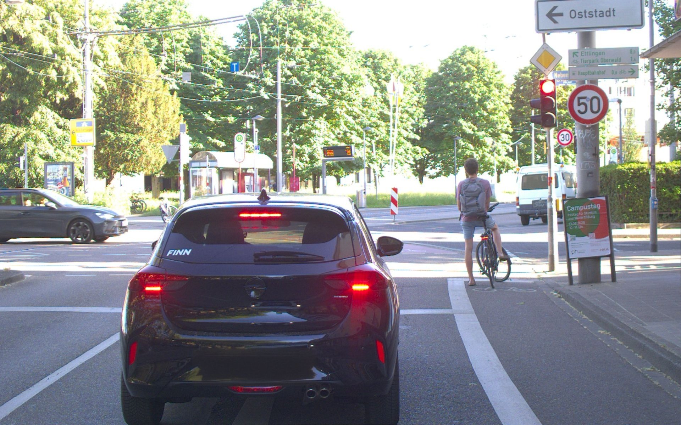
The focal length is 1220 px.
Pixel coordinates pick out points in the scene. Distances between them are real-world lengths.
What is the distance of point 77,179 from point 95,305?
42.4 metres

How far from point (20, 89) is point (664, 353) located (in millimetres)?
52537

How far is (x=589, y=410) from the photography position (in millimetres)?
8248

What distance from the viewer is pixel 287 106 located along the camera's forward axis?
74.2 metres

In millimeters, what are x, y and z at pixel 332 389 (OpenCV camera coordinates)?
(-34, 1039, 6988)

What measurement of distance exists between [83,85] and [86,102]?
20.5 ft

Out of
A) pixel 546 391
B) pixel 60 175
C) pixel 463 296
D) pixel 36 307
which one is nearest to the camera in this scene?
pixel 546 391

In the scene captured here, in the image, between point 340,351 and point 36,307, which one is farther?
point 36,307

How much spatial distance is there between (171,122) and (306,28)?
1440 centimetres

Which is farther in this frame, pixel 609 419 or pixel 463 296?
pixel 463 296

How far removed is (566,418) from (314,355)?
77.7 inches

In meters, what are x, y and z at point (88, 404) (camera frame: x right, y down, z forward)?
(-1.71, 1.34, 8.32)

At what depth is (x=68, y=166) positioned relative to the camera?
56.3 metres

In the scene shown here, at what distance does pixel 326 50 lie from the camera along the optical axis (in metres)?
76.0

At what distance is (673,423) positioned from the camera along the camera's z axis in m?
7.78

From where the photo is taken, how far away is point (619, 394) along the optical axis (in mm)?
8865

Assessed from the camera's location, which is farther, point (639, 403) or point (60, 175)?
point (60, 175)

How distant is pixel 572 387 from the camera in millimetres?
9174

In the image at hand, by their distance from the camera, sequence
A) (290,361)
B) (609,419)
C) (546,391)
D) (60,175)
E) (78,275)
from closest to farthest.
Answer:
(290,361) → (609,419) → (546,391) → (78,275) → (60,175)

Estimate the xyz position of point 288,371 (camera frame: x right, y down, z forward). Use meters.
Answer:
(-0.28, 0.92, 6.90)

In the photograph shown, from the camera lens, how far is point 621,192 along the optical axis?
37273 millimetres

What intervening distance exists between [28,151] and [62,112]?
8.60 ft

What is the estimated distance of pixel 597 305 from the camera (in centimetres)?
1413
